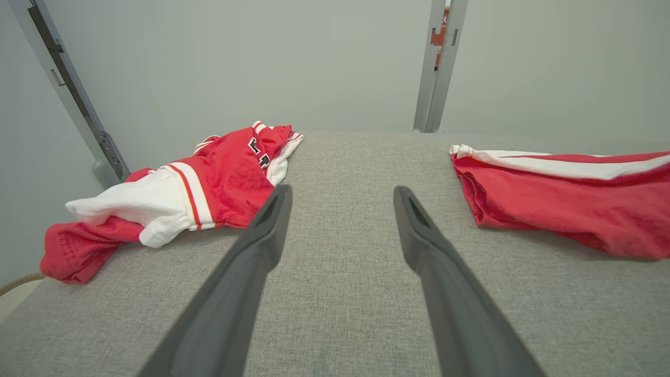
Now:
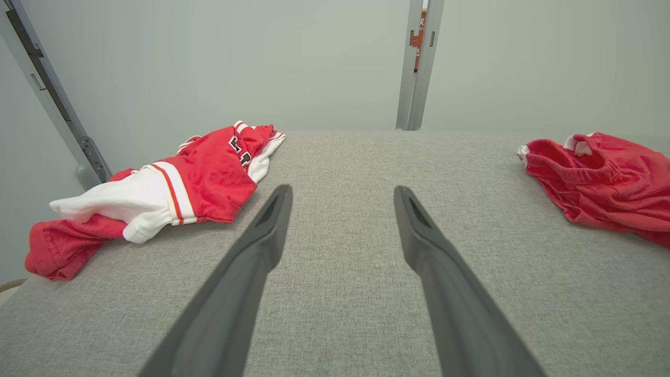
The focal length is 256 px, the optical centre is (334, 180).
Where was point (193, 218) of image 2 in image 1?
[212, 223]
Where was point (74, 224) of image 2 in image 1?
[90, 227]
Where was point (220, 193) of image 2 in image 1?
[239, 198]
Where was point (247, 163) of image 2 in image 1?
[266, 166]
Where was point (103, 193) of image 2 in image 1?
[120, 195]
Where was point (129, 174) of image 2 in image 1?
[146, 174]
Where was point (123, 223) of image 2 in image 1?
[140, 226]
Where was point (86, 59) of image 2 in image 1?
[104, 55]
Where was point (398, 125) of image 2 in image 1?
[415, 126]
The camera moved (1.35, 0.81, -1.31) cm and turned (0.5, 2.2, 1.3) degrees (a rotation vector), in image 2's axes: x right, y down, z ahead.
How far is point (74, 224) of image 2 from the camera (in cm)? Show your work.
Same point in image 1: (90, 227)
Lens distortion: too large to triangulate
Estimated depth: about 21.7 cm
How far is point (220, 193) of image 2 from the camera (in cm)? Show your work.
Same point in image 1: (239, 198)
Lens distortion: small
With the camera's turn undone = (239, 198) rotated by (-0.5, -2.2, -1.3) degrees = (228, 203)
Parallax in y = 203 - 193 = 10 px
Pixels from centre = 203 - 180 = 23 px
Depth = (focal length * move down - pixels from centre * move ahead) / parallax = (256 * 0.81 - 23 * (-1.31)) / 10 = (207.36 - (-30.13)) / 10 = 237.49 / 10 = 23.7 cm
